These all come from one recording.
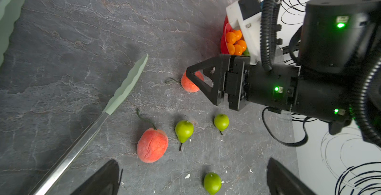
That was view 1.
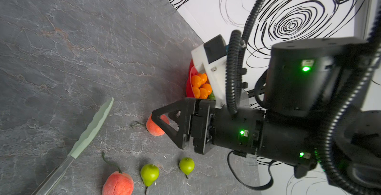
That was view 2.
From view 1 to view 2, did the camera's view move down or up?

Up.

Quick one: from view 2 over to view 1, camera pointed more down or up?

Down.

